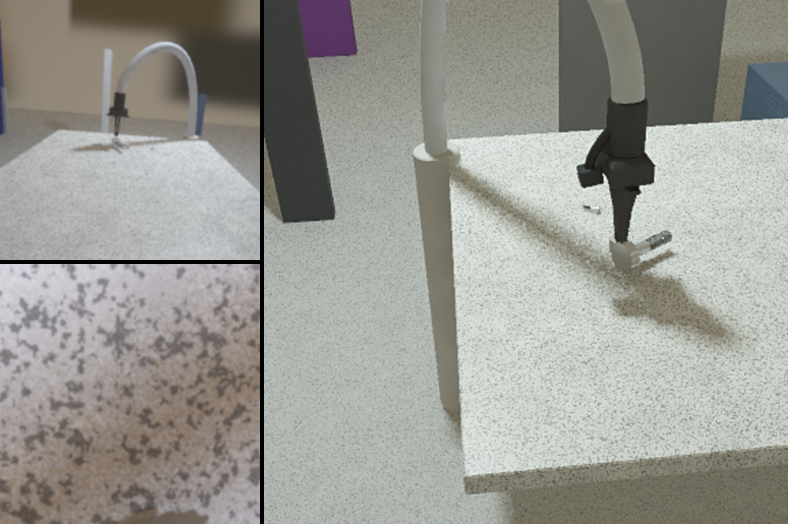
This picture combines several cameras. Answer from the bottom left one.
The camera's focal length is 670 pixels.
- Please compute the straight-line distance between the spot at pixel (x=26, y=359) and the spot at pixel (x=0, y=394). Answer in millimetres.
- The distance is about 10 mm.
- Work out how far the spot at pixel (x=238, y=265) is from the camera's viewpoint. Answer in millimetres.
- The depth is 153 mm.
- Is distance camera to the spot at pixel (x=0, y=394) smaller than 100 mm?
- No.
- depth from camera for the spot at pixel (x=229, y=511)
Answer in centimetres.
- The spot at pixel (x=229, y=511) sits about 15.9 cm away.
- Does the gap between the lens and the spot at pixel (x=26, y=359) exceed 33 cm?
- No.
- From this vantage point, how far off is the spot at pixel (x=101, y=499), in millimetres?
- Somewhere near 156 mm.
